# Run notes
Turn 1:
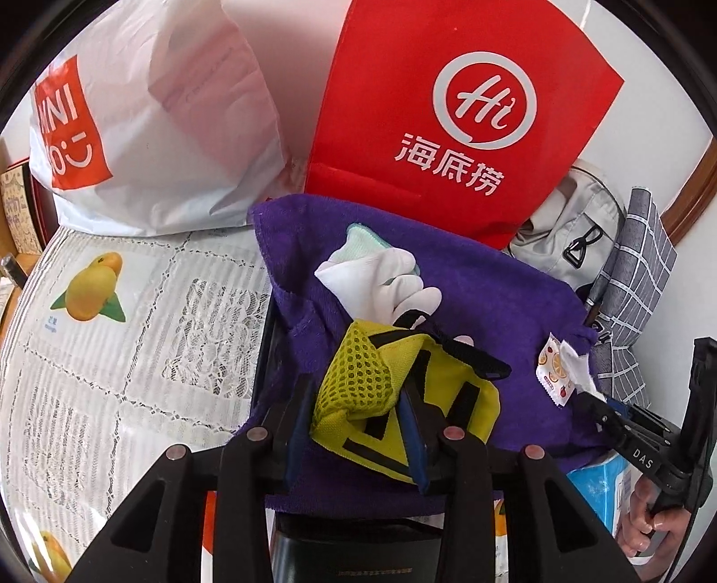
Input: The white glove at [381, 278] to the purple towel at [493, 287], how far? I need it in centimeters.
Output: approx. 14.8 cm
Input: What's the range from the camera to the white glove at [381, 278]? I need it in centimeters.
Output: approx. 17.3 cm
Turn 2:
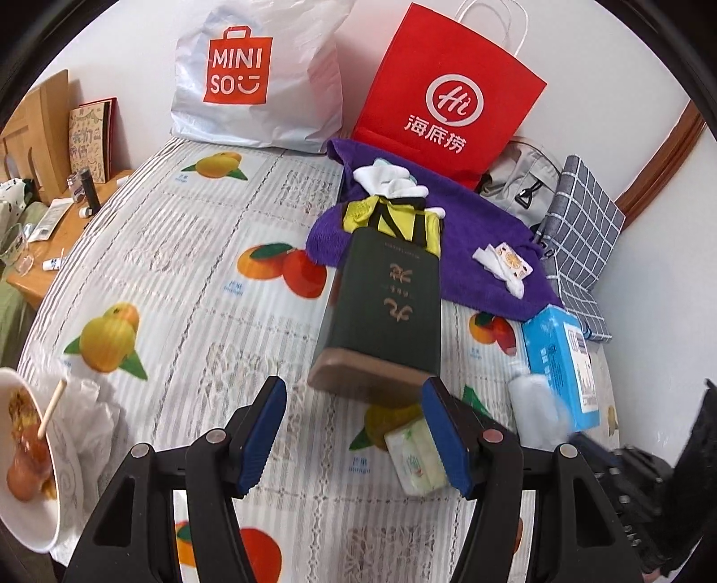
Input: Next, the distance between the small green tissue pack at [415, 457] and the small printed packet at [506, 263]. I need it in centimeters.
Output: approx. 31.8 cm
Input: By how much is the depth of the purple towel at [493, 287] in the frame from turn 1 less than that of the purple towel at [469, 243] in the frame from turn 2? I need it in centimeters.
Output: 10.9 cm
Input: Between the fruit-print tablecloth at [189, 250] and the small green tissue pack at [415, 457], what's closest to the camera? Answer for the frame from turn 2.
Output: the small green tissue pack
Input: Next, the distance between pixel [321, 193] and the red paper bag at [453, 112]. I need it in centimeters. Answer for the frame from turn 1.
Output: approx. 13.2 cm
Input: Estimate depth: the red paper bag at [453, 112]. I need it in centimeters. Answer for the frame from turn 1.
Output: approx. 15.2 cm
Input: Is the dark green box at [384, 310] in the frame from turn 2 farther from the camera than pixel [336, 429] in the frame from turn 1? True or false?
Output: true
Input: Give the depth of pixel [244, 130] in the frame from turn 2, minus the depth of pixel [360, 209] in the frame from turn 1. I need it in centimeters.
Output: 6.9 cm
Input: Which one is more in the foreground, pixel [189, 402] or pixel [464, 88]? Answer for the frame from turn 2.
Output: pixel [189, 402]
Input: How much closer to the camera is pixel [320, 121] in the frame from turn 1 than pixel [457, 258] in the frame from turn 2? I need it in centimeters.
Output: 15.7 cm
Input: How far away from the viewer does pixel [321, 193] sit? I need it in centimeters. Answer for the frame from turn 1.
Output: approx. 22.8 cm
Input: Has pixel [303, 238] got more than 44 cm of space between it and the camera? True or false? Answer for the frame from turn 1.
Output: false
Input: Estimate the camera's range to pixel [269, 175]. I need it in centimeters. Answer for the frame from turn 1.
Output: approx. 19.9 cm
